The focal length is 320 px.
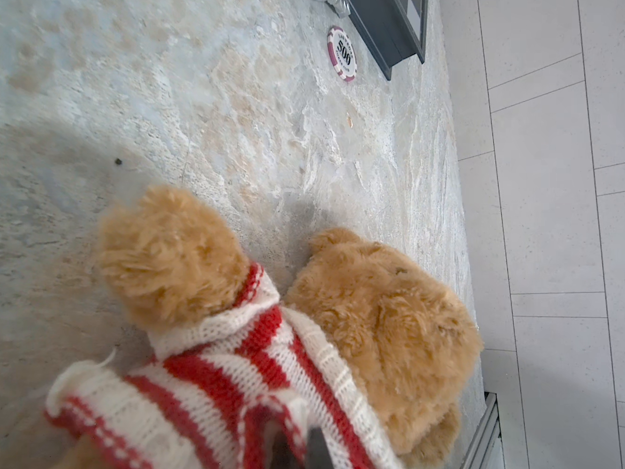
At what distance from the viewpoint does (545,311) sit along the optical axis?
54.3 cm

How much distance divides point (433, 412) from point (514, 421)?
59.3cm

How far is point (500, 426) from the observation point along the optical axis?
1.940ft

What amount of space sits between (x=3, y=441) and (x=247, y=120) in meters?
0.169

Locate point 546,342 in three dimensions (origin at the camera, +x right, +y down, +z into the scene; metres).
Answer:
(0.403, 0.176, 0.544)

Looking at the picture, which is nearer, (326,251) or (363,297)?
(363,297)

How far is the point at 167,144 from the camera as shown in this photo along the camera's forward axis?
0.488 feet

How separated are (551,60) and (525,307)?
0.373 meters

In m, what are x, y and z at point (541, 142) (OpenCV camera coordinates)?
(0.369, -0.136, 0.537)

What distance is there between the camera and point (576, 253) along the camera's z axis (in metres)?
0.515

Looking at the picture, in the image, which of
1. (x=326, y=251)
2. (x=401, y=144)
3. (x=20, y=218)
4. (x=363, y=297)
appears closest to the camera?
(x=20, y=218)

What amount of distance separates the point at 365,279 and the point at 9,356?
144 mm

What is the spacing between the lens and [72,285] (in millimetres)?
111

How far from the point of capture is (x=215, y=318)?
9.9 centimetres

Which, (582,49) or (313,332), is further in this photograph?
(582,49)

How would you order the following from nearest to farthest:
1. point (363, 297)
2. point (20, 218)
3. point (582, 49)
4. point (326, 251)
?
1. point (20, 218)
2. point (363, 297)
3. point (326, 251)
4. point (582, 49)

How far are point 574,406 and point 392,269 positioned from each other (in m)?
0.590

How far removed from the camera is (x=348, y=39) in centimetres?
29.2

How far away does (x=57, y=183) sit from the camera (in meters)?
0.113

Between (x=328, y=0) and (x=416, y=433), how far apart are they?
282 millimetres

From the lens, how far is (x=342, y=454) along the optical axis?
0.096m

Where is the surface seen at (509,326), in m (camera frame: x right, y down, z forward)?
(0.359, 0.159, 0.575)

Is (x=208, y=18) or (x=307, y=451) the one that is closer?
(x=307, y=451)
